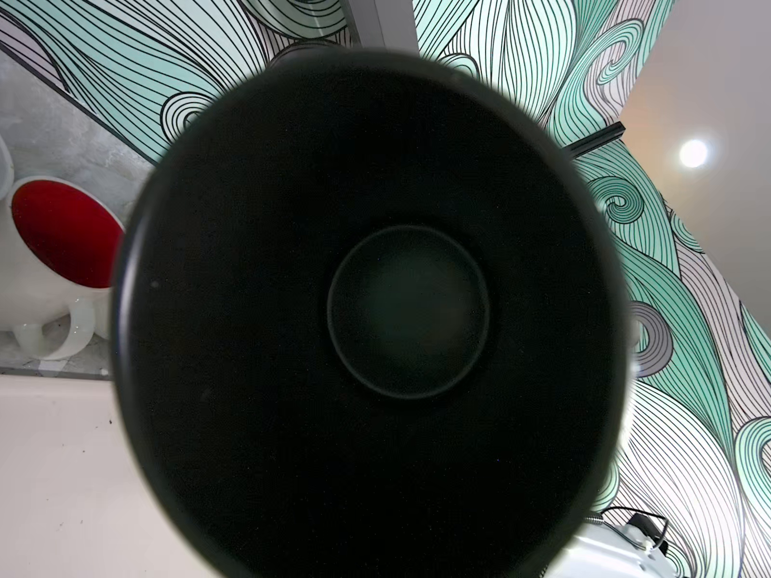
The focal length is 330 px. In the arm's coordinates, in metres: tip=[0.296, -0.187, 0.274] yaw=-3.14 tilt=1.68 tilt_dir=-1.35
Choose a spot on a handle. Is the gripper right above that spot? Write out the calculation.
Handle: pixel (30, 335)
Spot straight below the gripper: left of the image
Error right in the image ≈ -0.109 m (measured parallel to the ground, though from here the point appears right of the landing spot)
Error up in the image ≈ 0.148 m
Image right, in the arm's axes = (cos(yaw), sin(yaw)) = (cos(-3.14), sin(-3.14)) = (-1.000, -0.002)
Image up, in the arm's axes = (-sin(yaw), cos(yaw)) = (0.002, -1.000)
Move = error right × image right + error up × image up = -0.109 × (-1.000, -0.002) + 0.148 × (0.002, -1.000) = (0.109, -0.148) m
Goal = tip + move = (0.296, -0.187) + (0.109, -0.148) = (0.405, -0.335) m
Length of the move = √(0.109² + (-0.148)²) = 0.184 m
Lined up (within 0.02 m)? 0.184 ≥ 0.02, so no
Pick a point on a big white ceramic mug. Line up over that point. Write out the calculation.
Big white ceramic mug: pixel (13, 294)
Spot straight below the gripper: left of the image
Error right in the image ≈ -0.132 m (measured parallel to the ground, though from here the point appears right of the landing spot)
Error up in the image ≈ 0.131 m
Image right, in the arm's axes = (cos(yaw), sin(yaw)) = (cos(-3.14), sin(-3.14)) = (-1.000, -0.002)
Image up, in the arm's axes = (-sin(yaw), cos(yaw)) = (0.002, -1.000)
Move = error right × image right + error up × image up = -0.132 × (-1.000, -0.002) + 0.131 × (0.002, -1.000) = (0.132, -0.131) m
Goal = tip + move = (0.296, -0.187) + (0.132, -0.131) = (0.428, -0.318) m
Length of the move = √(0.132² + (-0.131)²) = 0.186 m
Lined up before moving (within 0.02 m)? 0.186 ≥ 0.02, so no
